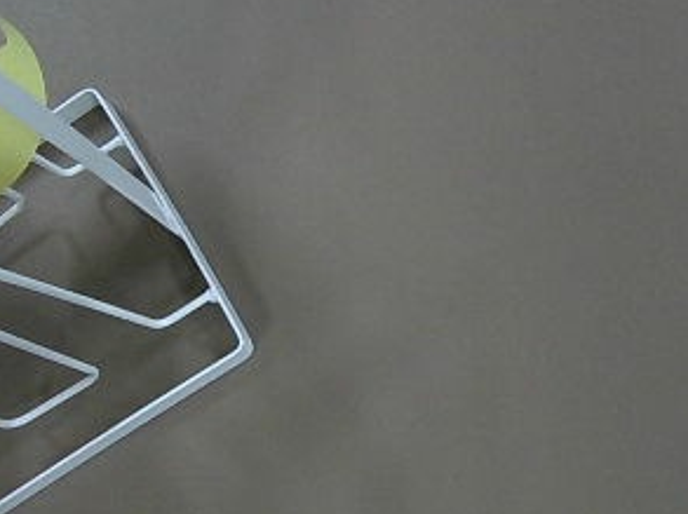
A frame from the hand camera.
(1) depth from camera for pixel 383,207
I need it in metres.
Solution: 0.440 meters
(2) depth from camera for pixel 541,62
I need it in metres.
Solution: 0.442 meters
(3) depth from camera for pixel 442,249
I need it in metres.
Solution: 0.431 meters
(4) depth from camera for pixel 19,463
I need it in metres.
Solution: 0.442 meters
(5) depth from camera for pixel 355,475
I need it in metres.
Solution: 0.417 meters
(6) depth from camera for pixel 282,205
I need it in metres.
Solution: 0.448 meters
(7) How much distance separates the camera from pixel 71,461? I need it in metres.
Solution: 0.434 meters
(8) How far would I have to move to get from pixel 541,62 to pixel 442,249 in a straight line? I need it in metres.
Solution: 0.085 meters
